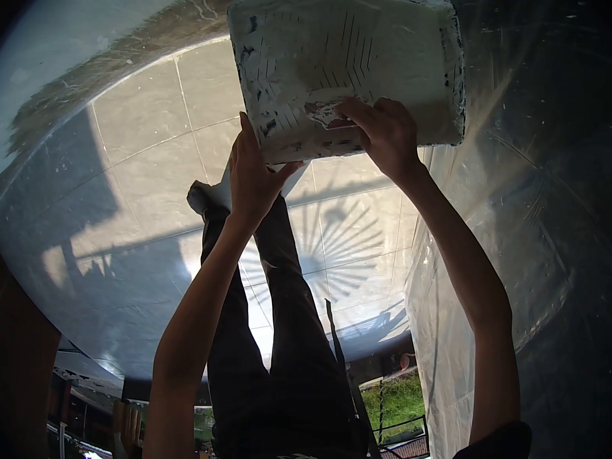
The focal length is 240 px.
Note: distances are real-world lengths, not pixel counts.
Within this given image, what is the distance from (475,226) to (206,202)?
37.01 inches

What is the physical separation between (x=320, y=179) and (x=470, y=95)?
2.088 feet

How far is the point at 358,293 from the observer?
1374 millimetres

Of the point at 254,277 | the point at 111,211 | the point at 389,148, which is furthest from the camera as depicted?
the point at 254,277

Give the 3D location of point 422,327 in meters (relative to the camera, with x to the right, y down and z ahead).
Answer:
(0.598, 0.502, 1.029)

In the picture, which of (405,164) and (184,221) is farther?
(184,221)

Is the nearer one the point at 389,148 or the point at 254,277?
the point at 389,148

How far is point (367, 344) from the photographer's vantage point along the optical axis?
179.9 centimetres

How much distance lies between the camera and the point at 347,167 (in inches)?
35.60

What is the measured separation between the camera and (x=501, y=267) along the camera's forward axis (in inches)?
17.08

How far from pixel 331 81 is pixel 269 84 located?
0.10 metres

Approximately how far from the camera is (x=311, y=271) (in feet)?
3.87

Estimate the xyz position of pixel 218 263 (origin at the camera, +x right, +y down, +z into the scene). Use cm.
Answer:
(-11.2, 4.3, 28.5)

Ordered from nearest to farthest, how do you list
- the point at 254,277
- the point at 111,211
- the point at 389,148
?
the point at 389,148 → the point at 111,211 → the point at 254,277

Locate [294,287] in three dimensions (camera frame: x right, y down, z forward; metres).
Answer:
(-0.028, 0.140, 0.553)

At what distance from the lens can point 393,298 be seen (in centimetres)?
146.1

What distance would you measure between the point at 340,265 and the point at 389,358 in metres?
1.33

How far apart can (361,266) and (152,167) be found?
111.7 centimetres

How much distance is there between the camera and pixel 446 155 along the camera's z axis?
0.68 metres

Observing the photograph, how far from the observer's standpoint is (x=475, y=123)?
0.46 m

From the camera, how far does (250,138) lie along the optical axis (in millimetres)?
321

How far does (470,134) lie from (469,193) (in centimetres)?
18.0
